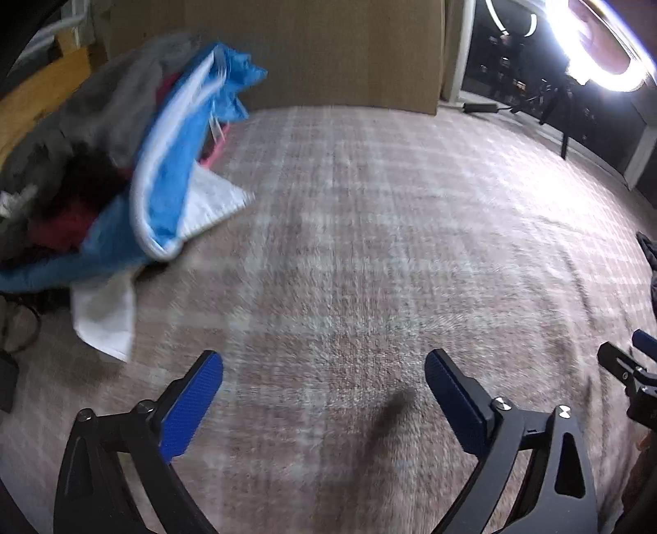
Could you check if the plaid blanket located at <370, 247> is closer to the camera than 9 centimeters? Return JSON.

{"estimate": false}

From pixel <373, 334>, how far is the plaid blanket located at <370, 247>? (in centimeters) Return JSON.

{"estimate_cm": 5.8}

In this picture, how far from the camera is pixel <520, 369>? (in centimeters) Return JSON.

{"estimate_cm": 11.0}

